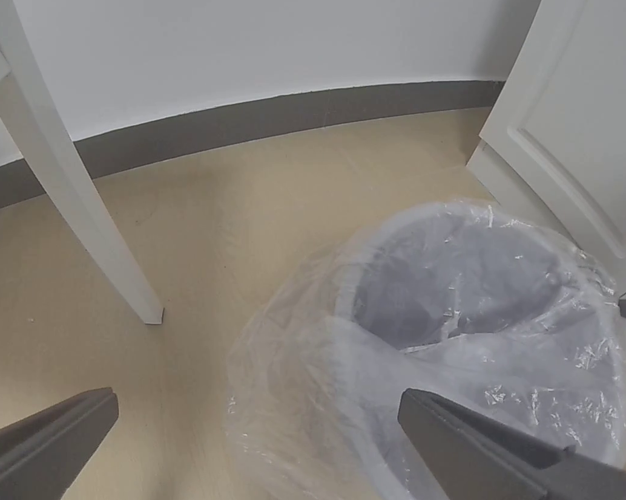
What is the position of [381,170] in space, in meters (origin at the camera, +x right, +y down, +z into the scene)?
(0.141, -0.158, 0.624)

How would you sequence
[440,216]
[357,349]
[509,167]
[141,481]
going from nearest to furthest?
[357,349], [440,216], [141,481], [509,167]

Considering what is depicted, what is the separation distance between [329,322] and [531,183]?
0.554 m

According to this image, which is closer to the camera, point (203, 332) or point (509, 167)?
point (203, 332)

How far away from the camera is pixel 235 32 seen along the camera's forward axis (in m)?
0.431

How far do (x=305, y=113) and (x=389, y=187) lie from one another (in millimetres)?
234

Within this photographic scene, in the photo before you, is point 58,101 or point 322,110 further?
point 322,110

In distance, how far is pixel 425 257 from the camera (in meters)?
0.241

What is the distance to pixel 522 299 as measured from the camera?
0.252 m

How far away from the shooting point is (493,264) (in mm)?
251

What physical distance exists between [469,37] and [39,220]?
1014mm

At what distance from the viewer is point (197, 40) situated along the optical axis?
1.355 feet

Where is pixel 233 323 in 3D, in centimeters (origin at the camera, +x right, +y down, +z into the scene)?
(-10.4, 9.9, 40.5)

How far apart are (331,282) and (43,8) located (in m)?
0.513

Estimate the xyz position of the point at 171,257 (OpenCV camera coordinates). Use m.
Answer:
(-0.215, 0.013, 0.444)

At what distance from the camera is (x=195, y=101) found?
0.500 meters

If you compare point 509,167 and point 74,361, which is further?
point 509,167

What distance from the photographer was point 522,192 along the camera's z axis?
556 millimetres

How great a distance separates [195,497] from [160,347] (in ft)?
0.625

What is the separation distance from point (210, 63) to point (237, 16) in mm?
92

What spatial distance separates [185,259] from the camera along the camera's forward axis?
0.447 metres

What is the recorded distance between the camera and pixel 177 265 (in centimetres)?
44.0

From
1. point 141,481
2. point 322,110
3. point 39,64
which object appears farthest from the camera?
point 322,110
